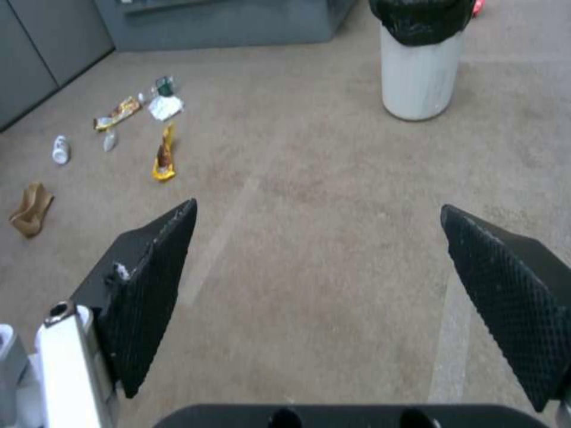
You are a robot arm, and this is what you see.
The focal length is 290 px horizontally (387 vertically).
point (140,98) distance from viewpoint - 1283 mm
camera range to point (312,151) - 857 mm
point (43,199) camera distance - 978 mm
